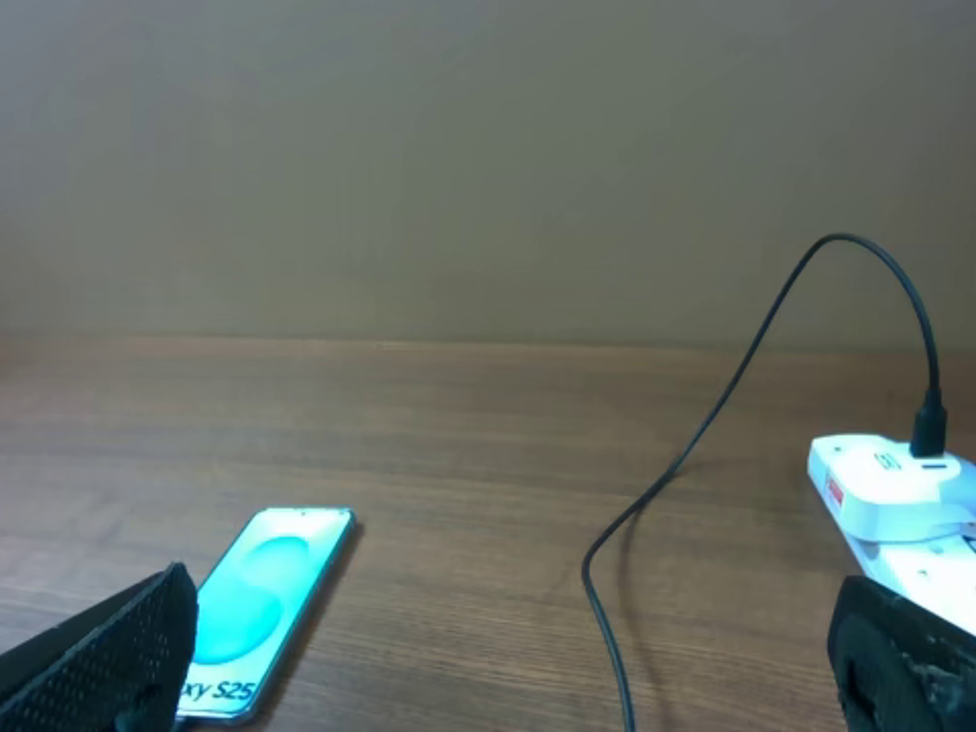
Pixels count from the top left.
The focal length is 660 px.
How much left-right adjustment before the fingers are lined up with the phone at [269, 570]?
A. right by 6 inches
B. left by 6 inches
Answer: B.
If the gripper moves 21 inches in the direction it points, is it still short of the phone at [269, 570], or not?
A. Yes
B. No
Answer: B.
